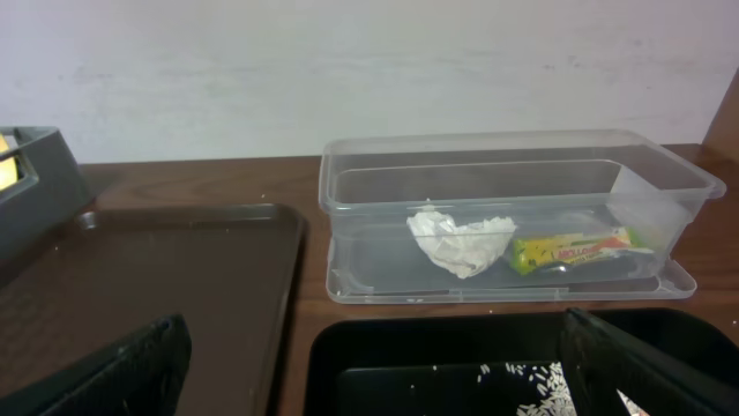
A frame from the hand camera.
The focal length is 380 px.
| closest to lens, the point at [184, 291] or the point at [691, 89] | The point at [184, 291]. |
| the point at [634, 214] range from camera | 301 mm. |
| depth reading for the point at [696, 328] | 248 mm. |
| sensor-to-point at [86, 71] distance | 550 mm. |
